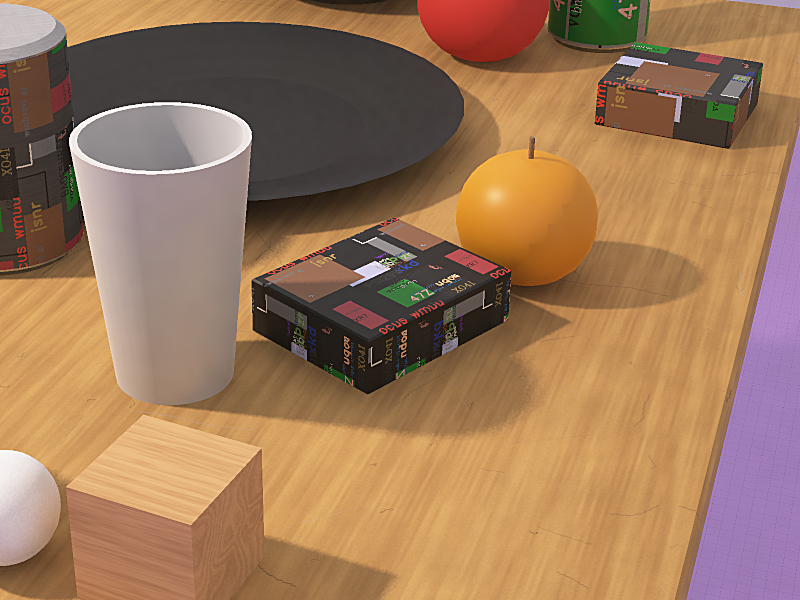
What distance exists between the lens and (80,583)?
51.1 centimetres

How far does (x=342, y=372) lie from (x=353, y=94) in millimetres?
308

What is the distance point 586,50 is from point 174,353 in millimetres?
477

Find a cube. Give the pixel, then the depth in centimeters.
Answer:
(167, 516), 48.0 centimeters

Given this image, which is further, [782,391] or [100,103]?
[782,391]

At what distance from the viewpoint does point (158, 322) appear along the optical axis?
59.6cm

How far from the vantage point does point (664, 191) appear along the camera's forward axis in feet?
2.654

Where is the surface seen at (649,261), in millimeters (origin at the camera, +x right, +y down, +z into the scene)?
(121, -19, 739)

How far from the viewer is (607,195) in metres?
0.803

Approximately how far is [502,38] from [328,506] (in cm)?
45.2

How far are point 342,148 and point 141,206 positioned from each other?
0.285 m

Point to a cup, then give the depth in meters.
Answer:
(166, 242), 0.575 meters

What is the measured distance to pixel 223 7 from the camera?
3.463 feet

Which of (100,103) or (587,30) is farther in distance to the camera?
(587,30)

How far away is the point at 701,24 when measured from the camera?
3.432 feet

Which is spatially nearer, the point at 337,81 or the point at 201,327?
the point at 201,327

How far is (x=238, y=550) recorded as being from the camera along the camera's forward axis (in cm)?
51.5

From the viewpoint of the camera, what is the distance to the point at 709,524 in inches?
61.82

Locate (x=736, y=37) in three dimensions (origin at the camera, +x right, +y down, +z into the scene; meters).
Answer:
(0.227, -0.177, 1.024)
